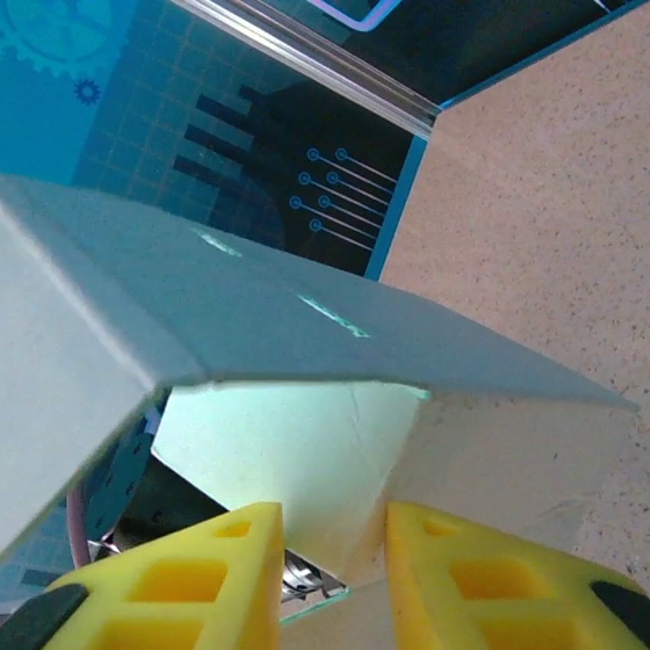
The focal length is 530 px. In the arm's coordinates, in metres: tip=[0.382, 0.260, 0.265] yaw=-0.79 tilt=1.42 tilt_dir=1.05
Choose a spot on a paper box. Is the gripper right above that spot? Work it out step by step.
Paper box: at (94, 339)
Going straight down, the gripper lands at: (334, 528)
Offset right in the image ≈ 0.028 m (measured in the arm's xy plane; from this camera angle, the point appears left of the landing spot)
Offset up in the image ≈ -0.002 m
Image right, in the arm's axes = (cos(yaw), sin(yaw)) = (cos(-0.79), sin(-0.79)) = (0.704, -0.710)
Image up, in the arm's axes = (-sin(yaw), cos(yaw)) = (0.710, 0.704)
Move = offset right · image right + offset up · image up = 0.028 · (0.704, -0.710) + (-0.002) · (0.710, 0.704) = (0.018, -0.021) m
New position = tip + move = (0.382, 0.260) + (0.018, -0.021) = (0.400, 0.239) m
Distance to move = √(0.018² + (-0.021)²) = 0.028 m
Lined up (within 0.02 m)? 0.028 ≥ 0.02, so no
